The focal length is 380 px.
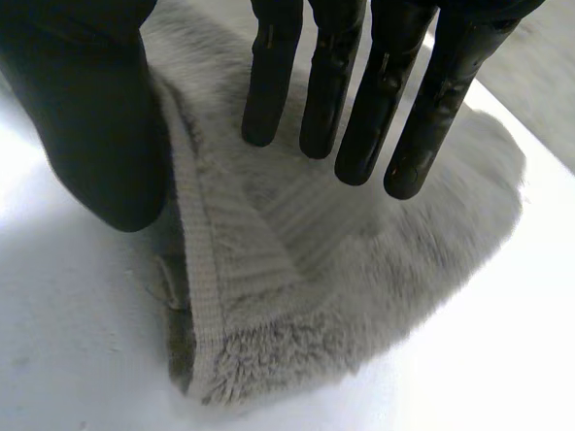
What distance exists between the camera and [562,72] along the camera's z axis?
1.604 feet

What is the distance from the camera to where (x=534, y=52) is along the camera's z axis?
1.637 ft

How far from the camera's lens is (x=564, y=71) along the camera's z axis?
48.7cm

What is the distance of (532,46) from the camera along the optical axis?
1.633 feet
